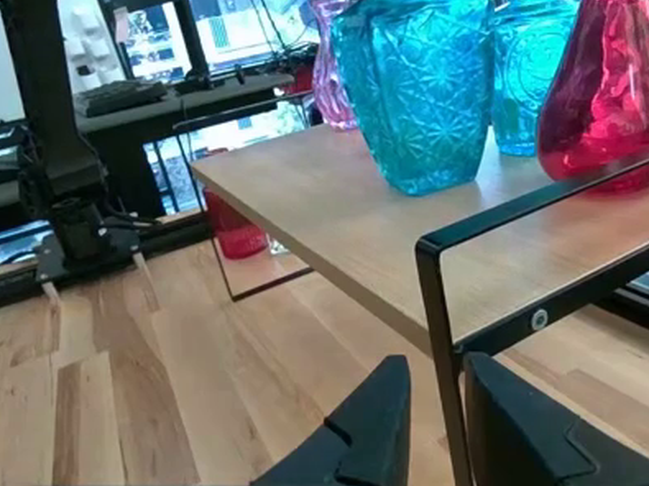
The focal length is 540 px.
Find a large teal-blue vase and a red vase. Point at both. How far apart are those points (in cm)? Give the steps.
Large teal-blue vase: pixel (411, 35), depth: about 25.5 cm
Red vase: pixel (618, 105), depth: about 22.7 cm
Gap in the image plane: about 9.7 cm
Depth gap = 25.5 - 22.7 = 2.8 cm
Distance = sqrt(gap in the image plane^2 + depth gap^2) = sqrt(9.7^2 + 2.8^2) = 10.1 cm
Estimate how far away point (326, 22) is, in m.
0.453
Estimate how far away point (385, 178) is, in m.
0.309
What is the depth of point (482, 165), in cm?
32.2
